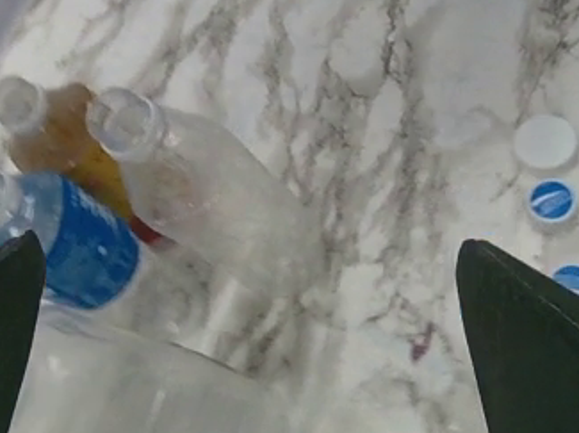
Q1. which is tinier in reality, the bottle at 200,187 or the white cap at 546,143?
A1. the white cap

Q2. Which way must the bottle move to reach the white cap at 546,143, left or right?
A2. right

